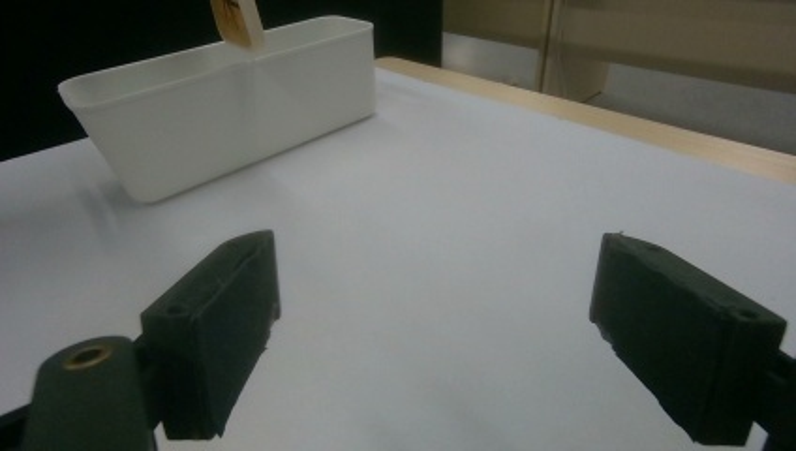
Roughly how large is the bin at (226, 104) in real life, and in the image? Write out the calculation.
Real span ≈ 25.6 cm
Opposite edges: (94, 144), (372, 76)
Apparent span = √((372 − 94)² + (144 − 76)²) = 286 px
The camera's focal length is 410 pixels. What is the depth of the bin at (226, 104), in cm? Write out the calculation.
Distance from the camera = focal length × real span ÷ apparent span = 410 × 25.6 ÷ 286 = 36.7 cm
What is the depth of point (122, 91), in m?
0.384
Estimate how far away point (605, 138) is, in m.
0.387
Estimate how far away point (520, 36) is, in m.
1.786
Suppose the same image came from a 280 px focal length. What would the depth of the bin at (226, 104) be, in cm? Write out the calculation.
Distance from the camera = focal length × real span ÷ apparent span = 280 × 25.6 ÷ 286 = 25.1 cm
